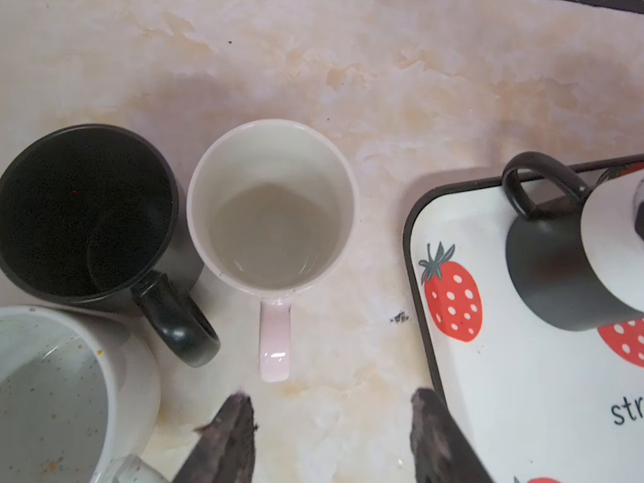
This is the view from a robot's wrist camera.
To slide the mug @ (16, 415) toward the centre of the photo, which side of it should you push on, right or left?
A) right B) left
B
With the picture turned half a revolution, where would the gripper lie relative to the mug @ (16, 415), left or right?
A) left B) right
A
